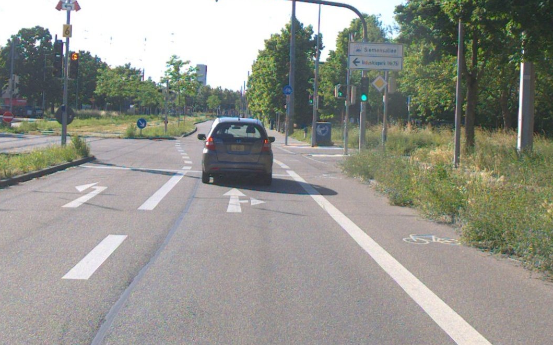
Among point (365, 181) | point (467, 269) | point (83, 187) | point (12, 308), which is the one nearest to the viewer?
point (12, 308)

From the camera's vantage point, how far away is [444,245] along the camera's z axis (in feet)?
35.5

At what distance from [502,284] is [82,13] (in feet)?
69.3

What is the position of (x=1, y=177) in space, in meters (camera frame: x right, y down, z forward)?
(-5.77, 0.10, 17.63)

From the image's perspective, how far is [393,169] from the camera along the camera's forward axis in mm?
18877

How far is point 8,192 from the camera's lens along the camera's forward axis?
1574 centimetres

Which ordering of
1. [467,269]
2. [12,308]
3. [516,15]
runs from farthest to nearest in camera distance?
[516,15], [467,269], [12,308]

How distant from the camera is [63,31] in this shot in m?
26.8

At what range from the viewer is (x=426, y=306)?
281 inches

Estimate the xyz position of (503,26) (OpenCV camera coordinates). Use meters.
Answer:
(6.09, -3.75, 22.60)

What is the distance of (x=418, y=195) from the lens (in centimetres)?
1376

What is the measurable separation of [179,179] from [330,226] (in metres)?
9.02

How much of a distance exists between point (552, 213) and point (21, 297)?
560cm

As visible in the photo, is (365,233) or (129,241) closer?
(129,241)

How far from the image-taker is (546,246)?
868 centimetres

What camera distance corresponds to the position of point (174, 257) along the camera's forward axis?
9405mm

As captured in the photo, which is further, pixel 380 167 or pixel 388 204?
pixel 380 167

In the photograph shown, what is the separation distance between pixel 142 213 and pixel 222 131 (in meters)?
7.39

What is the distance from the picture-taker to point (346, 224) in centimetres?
1280

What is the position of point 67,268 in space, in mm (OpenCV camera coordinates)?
(-2102, 913, 8508)

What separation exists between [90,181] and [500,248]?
1121 cm

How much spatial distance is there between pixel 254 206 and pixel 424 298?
24.9 feet

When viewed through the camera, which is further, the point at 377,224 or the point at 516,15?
the point at 516,15
